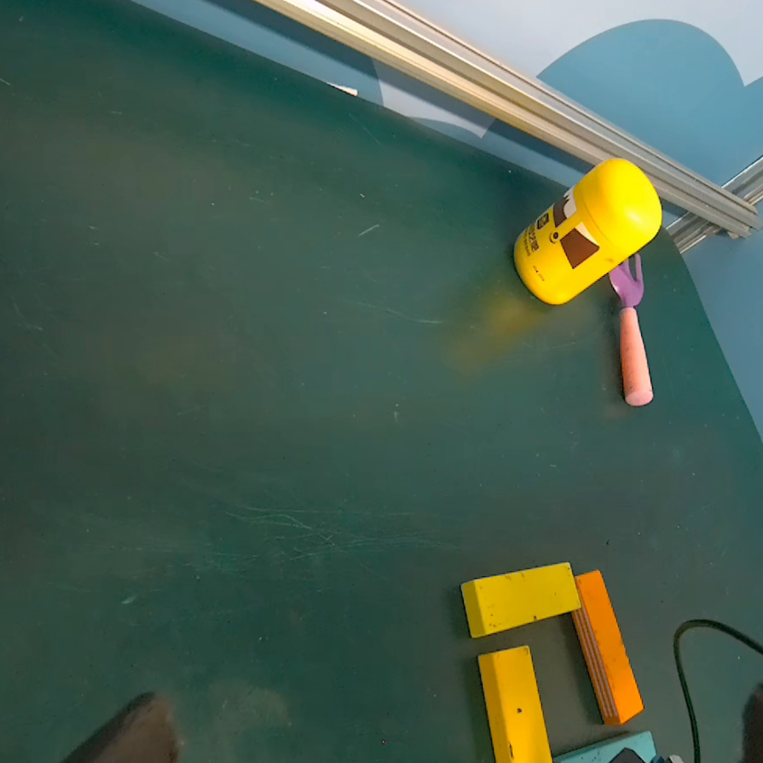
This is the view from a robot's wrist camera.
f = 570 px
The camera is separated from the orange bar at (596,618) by 37.3 cm.
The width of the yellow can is 6.6 cm.
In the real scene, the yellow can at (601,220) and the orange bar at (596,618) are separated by 26.4 cm, point to point.
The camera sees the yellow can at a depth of 43.4 cm.
